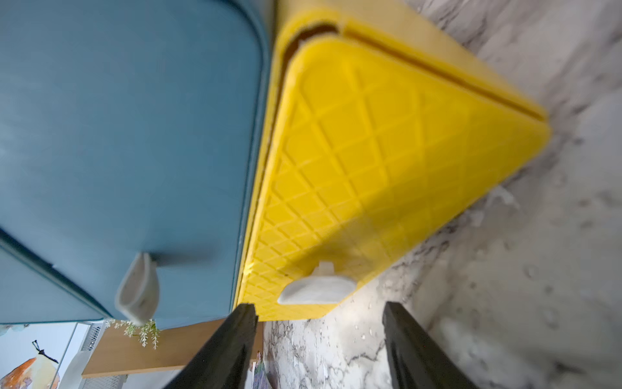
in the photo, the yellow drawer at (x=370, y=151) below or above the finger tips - above
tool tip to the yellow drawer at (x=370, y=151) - 7 centimetres
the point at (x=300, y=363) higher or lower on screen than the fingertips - lower
